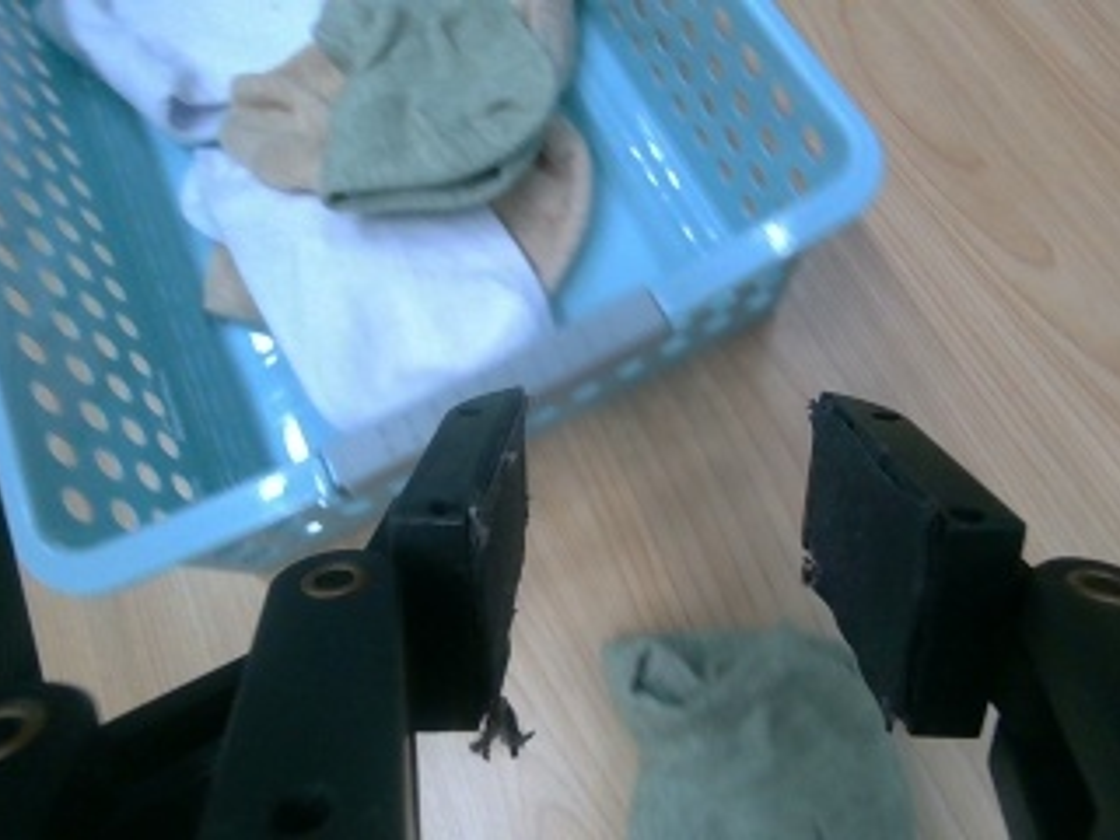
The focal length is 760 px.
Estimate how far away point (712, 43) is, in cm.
21.5
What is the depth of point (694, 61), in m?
0.230
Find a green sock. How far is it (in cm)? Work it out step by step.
Pixel: (442, 110)
Opposite edges: (334, 106), (551, 106)
Apparent span = 551 − 334 = 217 px
True span ≈ 6.6 cm
Distance = focal length × true span ÷ apparent span = 760 × 6.6 ÷ 217 = 23.1 cm
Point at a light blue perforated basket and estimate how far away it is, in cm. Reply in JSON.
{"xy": [169, 456], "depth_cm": 22.6}
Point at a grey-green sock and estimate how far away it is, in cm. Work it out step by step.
Pixel: (750, 715)
Opposite edges: (642, 744), (883, 730)
Apparent span = √((883 − 642)² + (744 − 730)²) = 241 px
True span ≈ 6.1 cm
Distance = focal length × true span ÷ apparent span = 760 × 6.1 ÷ 241 = 19.2 cm
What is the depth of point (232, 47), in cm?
28.6
